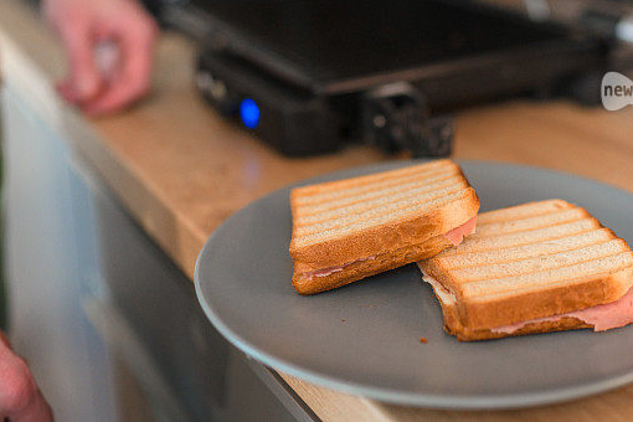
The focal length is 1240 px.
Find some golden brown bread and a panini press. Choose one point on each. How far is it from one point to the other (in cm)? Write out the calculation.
Golden brown bread: pixel (530, 269), depth ≈ 64.1 cm
Panini press: pixel (371, 63), depth ≈ 92.5 cm
Gap in the image plane ≈ 14.0 cm
Depth gap = 92.5 − 64.1 = 28.4 cm
Straight-line distance = √(gap in the image plane² + depth gap²) = √(14.0² + 28.4²) = 31.7 cm
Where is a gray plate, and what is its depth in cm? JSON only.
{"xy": [411, 310], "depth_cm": 64.3}
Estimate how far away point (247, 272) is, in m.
0.668
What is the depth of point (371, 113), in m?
0.881
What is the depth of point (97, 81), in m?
1.012
